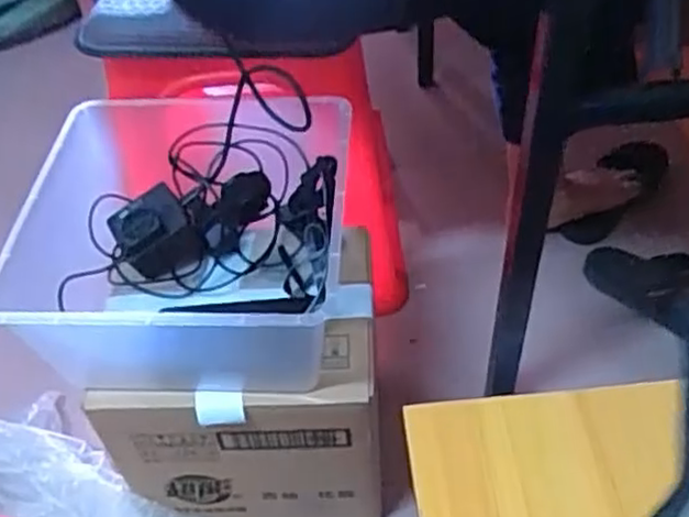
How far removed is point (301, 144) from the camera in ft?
2.67

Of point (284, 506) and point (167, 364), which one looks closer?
point (167, 364)

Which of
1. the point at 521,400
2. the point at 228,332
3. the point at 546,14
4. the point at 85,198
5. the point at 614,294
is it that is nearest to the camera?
the point at 521,400

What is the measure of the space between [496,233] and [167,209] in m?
0.61

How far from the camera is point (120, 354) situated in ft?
2.42

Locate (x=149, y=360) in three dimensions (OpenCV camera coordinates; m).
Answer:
(-0.191, 0.100, 0.739)

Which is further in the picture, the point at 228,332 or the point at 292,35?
the point at 292,35

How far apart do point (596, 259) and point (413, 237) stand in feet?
0.99

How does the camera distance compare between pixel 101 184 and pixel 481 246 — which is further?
pixel 481 246

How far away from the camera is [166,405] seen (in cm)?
72.7

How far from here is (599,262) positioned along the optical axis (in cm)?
119.7

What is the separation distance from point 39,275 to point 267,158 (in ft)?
0.87

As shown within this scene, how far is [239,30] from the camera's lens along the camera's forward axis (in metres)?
0.85

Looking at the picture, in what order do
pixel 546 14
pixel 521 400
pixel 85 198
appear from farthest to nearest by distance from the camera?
1. pixel 85 198
2. pixel 546 14
3. pixel 521 400

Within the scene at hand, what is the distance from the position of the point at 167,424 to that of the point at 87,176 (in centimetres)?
28.3

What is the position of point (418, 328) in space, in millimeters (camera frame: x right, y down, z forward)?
(112, 106, 1149)

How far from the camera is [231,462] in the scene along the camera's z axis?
0.81m

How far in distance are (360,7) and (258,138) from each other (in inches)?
6.83

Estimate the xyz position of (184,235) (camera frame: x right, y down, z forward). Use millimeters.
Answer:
(-174, -24, 816)

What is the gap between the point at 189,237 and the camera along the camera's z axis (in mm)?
819

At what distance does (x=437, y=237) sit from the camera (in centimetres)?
128.9

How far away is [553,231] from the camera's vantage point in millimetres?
1229

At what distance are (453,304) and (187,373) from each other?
0.54m
